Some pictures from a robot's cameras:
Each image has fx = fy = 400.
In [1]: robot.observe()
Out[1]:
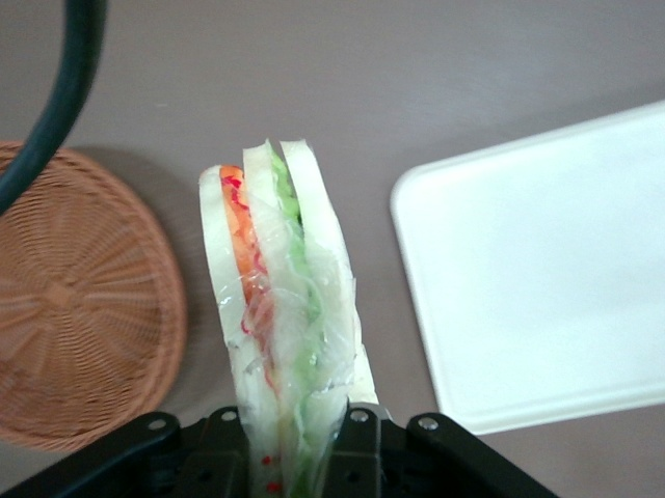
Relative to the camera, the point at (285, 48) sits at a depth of 360 millimeters.
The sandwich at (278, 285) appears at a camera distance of 134 millimeters.
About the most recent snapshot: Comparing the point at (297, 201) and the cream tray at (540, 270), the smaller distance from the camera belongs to the point at (297, 201).
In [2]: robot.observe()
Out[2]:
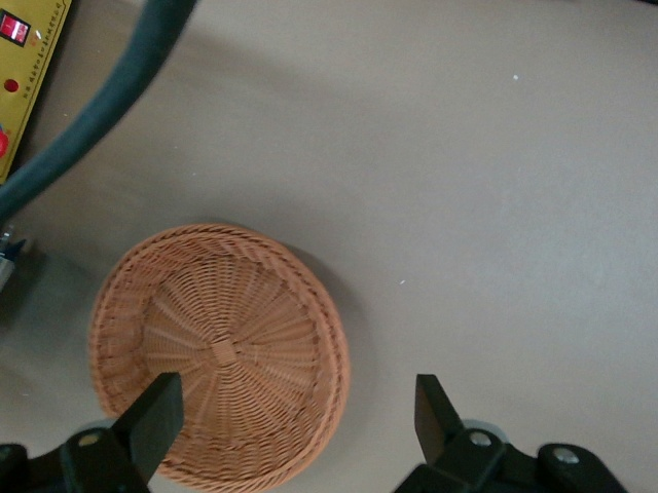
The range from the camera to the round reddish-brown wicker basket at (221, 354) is 457 millimeters.
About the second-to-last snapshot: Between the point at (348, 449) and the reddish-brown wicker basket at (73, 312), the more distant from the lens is the reddish-brown wicker basket at (73, 312).
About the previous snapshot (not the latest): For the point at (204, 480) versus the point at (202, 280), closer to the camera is the point at (204, 480).
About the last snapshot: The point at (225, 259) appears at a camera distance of 449 millimeters.
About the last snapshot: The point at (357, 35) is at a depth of 418 millimeters.
